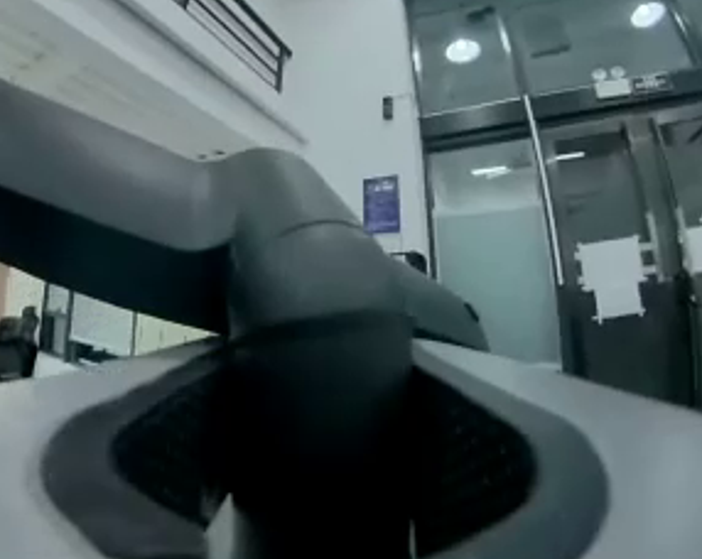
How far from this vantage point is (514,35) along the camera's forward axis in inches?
107.02

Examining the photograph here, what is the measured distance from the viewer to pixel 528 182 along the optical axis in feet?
8.84

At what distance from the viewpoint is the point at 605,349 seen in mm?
2469

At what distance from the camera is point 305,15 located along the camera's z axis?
315.6 centimetres

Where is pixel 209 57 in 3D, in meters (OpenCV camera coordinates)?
(-0.871, -1.304, 1.871)

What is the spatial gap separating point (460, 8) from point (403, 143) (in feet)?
5.51

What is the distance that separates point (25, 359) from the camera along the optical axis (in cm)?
314.7

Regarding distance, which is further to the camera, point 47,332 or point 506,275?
point 47,332

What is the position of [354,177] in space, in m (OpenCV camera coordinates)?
(0.034, -0.802, 2.894)

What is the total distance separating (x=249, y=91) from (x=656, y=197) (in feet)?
10.14

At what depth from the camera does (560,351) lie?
2594mm

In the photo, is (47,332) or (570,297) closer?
(570,297)

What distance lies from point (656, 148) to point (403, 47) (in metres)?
2.25

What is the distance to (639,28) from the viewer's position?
2.31 m

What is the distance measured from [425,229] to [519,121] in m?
1.15

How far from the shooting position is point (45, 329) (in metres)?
4.57

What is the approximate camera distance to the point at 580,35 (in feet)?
8.22

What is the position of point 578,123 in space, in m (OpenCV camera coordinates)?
(1.826, -1.114, 2.513)

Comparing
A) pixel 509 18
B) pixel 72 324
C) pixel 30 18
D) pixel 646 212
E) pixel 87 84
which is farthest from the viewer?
pixel 72 324

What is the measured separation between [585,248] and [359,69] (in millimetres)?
2374

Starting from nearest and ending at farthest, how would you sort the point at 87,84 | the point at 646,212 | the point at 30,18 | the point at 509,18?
the point at 30,18 → the point at 87,84 → the point at 646,212 → the point at 509,18

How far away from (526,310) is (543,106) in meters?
1.58
